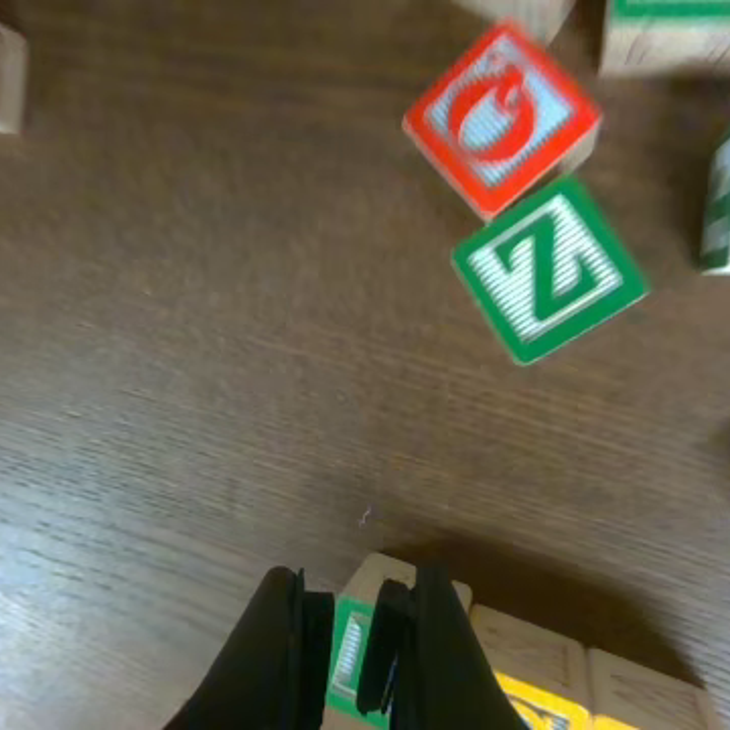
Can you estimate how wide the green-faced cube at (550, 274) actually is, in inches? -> 1.2
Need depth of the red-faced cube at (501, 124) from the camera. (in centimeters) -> 13.8
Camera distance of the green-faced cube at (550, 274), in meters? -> 0.137
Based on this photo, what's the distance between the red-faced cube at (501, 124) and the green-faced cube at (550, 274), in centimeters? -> 3.3
